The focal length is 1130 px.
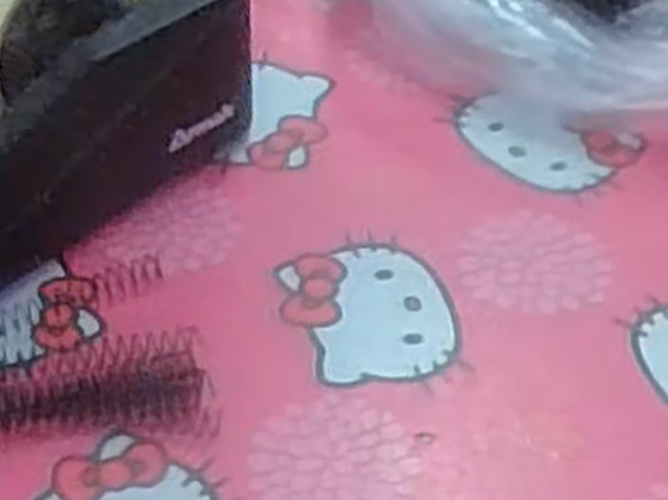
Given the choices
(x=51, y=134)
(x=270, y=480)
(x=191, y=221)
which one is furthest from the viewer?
(x=191, y=221)

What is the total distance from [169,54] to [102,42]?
0.118ft

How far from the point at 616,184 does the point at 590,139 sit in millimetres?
33

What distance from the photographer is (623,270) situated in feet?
1.778

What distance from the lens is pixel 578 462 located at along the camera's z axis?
470mm

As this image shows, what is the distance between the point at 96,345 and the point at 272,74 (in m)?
0.204

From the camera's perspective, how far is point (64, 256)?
1.743ft

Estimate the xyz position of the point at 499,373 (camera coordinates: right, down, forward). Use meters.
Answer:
(0.072, 0.054, 0.500)

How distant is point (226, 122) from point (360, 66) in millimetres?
102

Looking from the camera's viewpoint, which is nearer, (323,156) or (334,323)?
(334,323)

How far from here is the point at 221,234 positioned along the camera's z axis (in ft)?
1.816

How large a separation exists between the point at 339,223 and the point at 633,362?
0.499ft

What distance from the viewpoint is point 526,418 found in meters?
0.484

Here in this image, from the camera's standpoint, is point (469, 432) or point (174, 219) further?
point (174, 219)

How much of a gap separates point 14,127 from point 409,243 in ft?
0.631

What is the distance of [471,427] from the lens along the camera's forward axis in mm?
479

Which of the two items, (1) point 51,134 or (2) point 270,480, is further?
(1) point 51,134

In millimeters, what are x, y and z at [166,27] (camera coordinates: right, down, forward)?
(-77, -102, 528)

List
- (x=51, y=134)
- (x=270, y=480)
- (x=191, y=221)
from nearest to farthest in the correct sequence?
(x=270, y=480) → (x=51, y=134) → (x=191, y=221)

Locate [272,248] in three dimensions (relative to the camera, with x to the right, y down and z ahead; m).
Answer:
(-0.030, -0.001, 0.547)

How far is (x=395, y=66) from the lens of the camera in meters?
0.641

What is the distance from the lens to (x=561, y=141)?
602mm

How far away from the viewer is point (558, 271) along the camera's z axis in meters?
0.541
